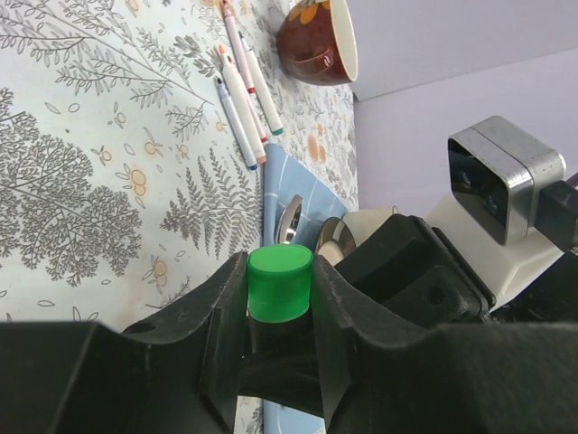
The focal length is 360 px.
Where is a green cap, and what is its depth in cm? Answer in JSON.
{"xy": [277, 267], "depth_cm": 13.3}
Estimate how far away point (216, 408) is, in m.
0.09
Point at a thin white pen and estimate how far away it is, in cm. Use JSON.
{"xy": [231, 113], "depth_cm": 31.9}
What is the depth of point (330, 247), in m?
0.49
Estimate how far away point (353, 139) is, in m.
0.74
